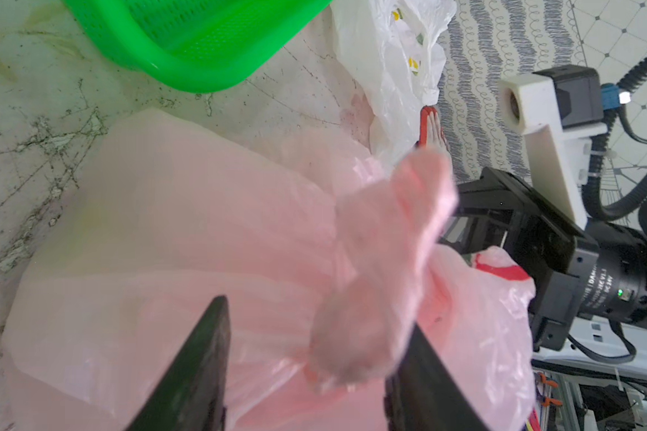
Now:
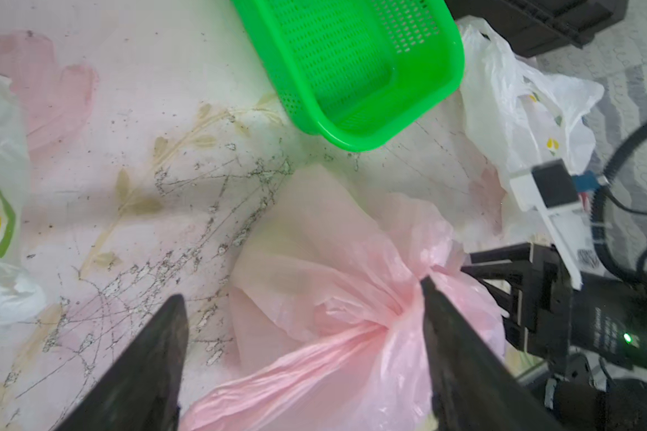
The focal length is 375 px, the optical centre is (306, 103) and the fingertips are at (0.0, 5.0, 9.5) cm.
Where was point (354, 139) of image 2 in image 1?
[204, 73]
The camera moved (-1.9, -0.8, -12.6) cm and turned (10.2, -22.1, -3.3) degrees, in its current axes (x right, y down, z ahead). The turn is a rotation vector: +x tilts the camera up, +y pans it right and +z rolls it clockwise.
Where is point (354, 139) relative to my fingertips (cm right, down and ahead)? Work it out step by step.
In image 1: (204, 73)
Lens distortion: small
Without the rotation = (204, 73) rotated by (-10.2, 22.1, 3.3) degrees = (351, 139)
Parallax in x = 351 - 354 = -3 px, too small to triangulate
Estimated depth ≈ 36.0 cm
Right of the camera ≈ 4.7 cm
Down from the camera ≈ 3.3 cm
From the fingertips = (right, down, depth) - fingertips = (4.7, 3.3, 36.0) - (0.0, 5.0, 9.5) = (4.7, -1.7, 26.5) cm
Is that point where the fingertips would close? no
